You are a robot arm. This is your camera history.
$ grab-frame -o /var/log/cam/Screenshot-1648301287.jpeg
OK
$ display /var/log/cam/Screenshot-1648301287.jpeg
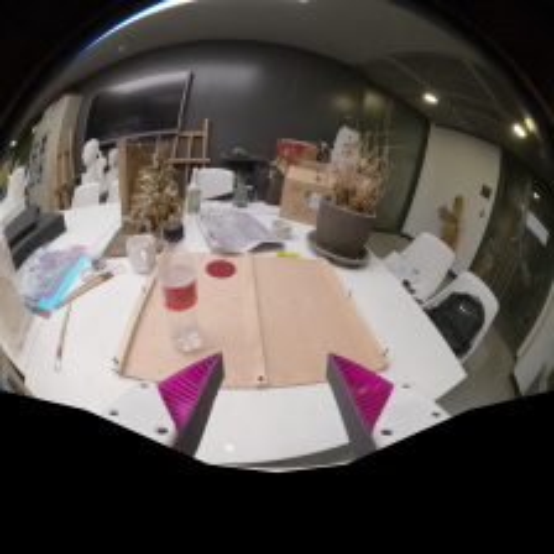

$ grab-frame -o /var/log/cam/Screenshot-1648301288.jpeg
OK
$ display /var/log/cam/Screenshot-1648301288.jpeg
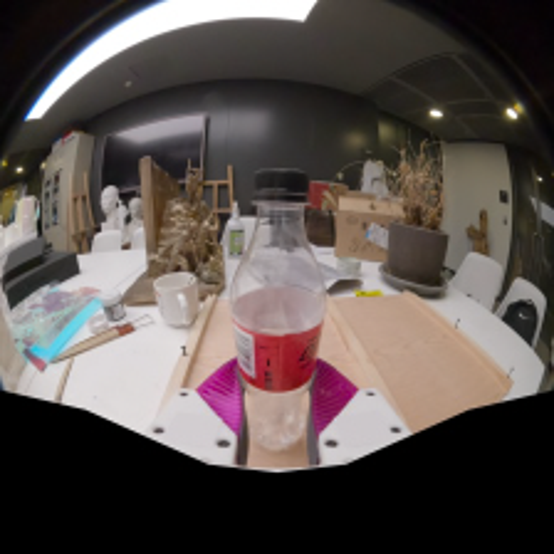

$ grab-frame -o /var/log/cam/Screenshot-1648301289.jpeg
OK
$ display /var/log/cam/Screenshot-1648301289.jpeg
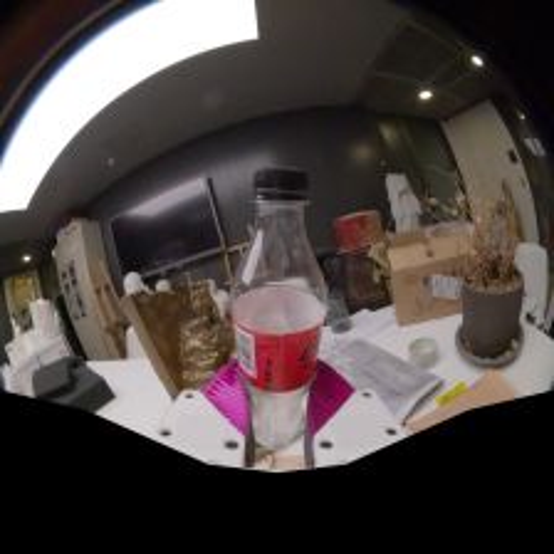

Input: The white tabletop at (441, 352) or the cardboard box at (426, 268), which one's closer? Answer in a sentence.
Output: The white tabletop is closest.
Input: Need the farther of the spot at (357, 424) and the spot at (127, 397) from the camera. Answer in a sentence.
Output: It's the spot at (127, 397).
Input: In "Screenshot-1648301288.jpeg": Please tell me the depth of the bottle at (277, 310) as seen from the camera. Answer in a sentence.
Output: The camera is 8.8 cm from the bottle at (277, 310).
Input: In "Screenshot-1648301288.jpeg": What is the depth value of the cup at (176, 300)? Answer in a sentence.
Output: That's 36.2 cm.
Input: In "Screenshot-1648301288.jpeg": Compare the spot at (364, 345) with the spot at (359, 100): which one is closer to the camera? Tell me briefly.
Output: Should be the spot at (364, 345).
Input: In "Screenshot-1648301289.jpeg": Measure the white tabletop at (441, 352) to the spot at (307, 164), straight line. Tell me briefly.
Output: Roughly 227.5 cm in a straight line.
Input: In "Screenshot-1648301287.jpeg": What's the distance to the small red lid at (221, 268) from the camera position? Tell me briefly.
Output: Estimated at 62.1 cm.
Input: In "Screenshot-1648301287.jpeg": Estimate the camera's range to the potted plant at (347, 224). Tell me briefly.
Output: Around 69.1 cm.
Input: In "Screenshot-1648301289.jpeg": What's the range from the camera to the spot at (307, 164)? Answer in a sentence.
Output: It's about 218.1 cm away.
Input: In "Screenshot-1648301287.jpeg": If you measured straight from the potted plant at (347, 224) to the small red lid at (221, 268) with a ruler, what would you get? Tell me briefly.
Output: Around 43.5 cm, point to point.
